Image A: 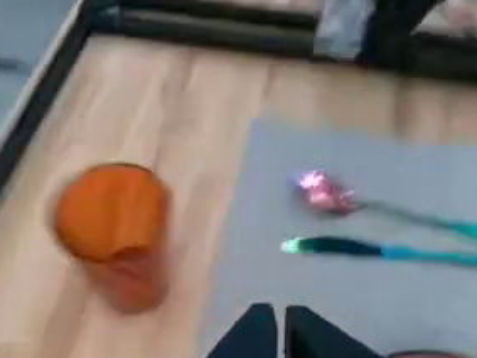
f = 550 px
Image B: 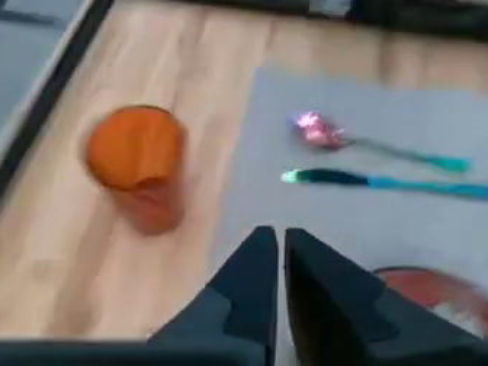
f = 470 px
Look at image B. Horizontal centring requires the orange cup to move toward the right.
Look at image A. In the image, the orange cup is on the left.
